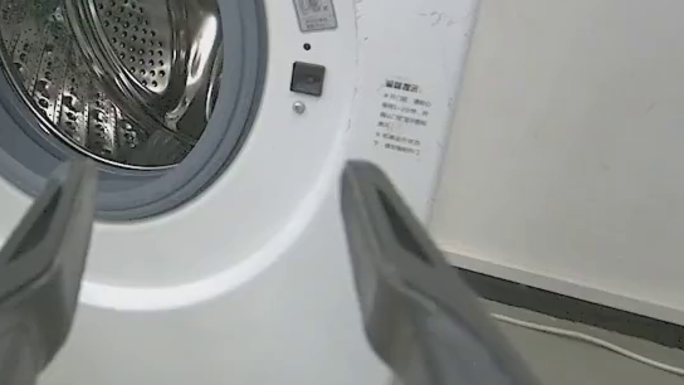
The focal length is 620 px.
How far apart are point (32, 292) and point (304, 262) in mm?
386

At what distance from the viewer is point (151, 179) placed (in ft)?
1.615

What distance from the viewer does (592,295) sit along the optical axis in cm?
99.6

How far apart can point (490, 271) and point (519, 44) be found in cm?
34.5

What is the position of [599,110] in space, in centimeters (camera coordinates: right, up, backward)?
(32.9, 11.1, -89.1)

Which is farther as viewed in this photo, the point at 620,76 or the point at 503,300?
the point at 503,300

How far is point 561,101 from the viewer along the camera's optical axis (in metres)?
0.894

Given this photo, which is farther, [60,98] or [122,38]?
[122,38]

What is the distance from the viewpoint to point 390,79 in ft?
1.281

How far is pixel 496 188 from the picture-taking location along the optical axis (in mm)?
964

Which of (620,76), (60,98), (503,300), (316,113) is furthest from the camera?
(503,300)

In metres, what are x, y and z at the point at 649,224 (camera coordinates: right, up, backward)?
(0.405, -0.040, -0.940)

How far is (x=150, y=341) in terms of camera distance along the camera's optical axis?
0.537 meters

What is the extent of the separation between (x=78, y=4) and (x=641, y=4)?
684 millimetres

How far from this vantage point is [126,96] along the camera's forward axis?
806 mm

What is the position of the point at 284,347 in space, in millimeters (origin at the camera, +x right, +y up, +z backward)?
(-46, -122, -501)

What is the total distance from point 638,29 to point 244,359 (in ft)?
2.113

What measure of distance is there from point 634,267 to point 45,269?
99.5cm

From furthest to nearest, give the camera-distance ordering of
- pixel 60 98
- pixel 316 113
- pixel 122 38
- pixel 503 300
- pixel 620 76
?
1. pixel 503 300
2. pixel 620 76
3. pixel 122 38
4. pixel 60 98
5. pixel 316 113

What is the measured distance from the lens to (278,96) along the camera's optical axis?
17.00 inches

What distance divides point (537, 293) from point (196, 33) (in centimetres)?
63.6

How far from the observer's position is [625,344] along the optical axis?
0.999 meters

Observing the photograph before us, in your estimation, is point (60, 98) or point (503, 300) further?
point (503, 300)
